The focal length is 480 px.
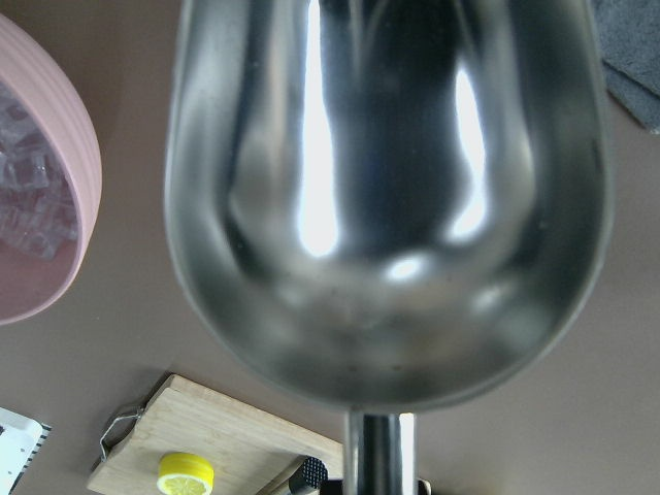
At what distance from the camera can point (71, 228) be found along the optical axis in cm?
29.9

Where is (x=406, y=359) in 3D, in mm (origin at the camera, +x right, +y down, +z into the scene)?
(21, 31, 130)

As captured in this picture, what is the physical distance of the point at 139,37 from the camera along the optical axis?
0.920 ft

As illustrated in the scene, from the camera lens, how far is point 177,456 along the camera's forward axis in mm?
504

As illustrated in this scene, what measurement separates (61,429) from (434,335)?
0.53 metres

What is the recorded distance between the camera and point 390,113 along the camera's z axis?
0.496ft

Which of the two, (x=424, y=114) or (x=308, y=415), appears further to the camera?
(x=308, y=415)

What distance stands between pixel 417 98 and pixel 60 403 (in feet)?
1.65

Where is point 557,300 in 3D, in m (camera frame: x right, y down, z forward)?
(0.088, 0.021, 0.185)

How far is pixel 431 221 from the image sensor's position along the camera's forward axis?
0.15 metres

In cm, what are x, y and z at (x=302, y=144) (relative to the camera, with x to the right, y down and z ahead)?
(-0.9, -3.2, 15.0)

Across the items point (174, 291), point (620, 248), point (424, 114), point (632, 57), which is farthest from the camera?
point (174, 291)

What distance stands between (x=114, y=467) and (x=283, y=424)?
0.20 metres

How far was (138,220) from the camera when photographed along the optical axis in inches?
14.04

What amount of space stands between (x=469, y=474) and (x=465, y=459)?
0.110 ft

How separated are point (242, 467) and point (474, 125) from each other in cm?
48.4

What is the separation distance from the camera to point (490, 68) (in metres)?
0.16

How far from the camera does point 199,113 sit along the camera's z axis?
154 mm

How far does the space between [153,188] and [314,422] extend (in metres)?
0.29

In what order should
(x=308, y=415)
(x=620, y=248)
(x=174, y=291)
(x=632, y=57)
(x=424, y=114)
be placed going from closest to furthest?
(x=424, y=114) → (x=632, y=57) → (x=620, y=248) → (x=174, y=291) → (x=308, y=415)

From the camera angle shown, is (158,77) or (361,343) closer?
(361,343)

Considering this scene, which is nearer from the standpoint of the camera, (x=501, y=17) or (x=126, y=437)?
(x=501, y=17)

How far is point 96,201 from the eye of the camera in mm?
272
